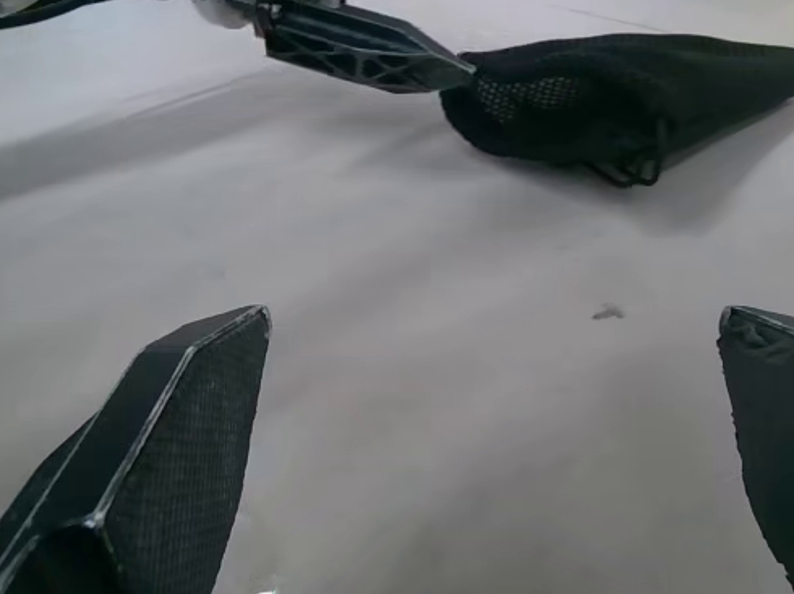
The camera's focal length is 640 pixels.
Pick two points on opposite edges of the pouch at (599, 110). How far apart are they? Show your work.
Actual span ~ 12.6 cm
Edges: (444, 110), (768, 110)
Span in the image = 768 - 444 = 324 px
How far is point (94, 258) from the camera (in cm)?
21.8
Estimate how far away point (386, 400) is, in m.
0.151
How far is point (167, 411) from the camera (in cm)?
6.7
